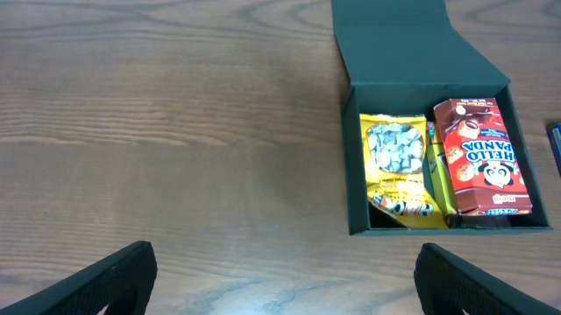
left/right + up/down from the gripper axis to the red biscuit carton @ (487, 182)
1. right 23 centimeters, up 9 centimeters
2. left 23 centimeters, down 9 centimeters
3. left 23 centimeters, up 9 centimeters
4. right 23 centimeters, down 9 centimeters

4

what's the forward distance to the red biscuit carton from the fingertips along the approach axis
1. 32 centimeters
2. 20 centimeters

2

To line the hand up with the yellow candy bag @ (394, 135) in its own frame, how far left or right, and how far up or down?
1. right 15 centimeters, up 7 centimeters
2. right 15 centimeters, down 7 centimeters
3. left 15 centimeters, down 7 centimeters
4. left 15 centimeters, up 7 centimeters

2

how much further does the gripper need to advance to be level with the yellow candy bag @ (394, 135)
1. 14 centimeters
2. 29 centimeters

2

